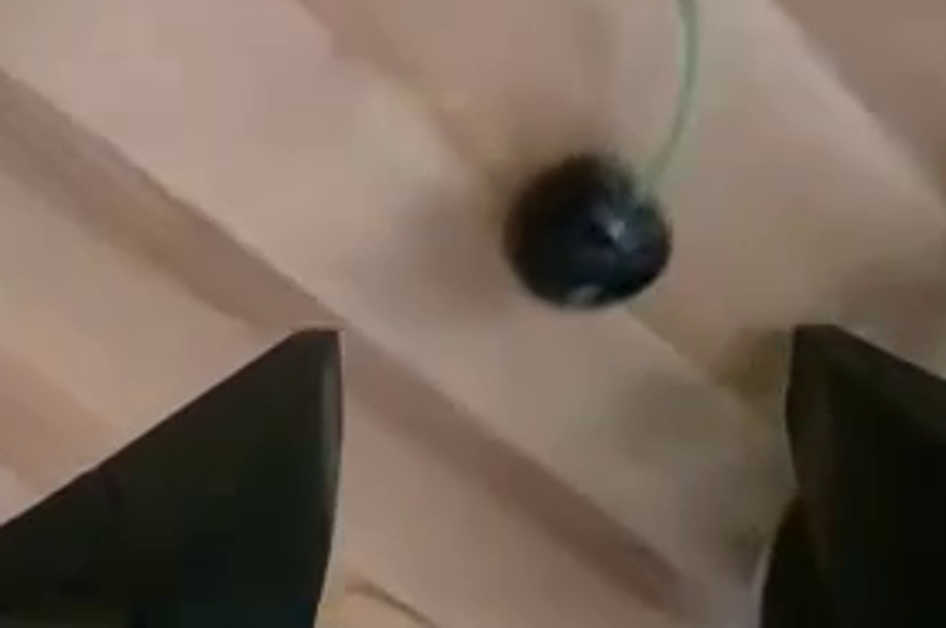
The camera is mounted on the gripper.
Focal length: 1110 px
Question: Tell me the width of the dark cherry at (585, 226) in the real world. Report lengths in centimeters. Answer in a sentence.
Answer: For the dark cherry at (585, 226), the width is 2.4 cm.

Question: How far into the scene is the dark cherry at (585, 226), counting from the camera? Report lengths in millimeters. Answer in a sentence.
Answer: Relative to the camera, the dark cherry at (585, 226) sits at a depth of 170 mm.

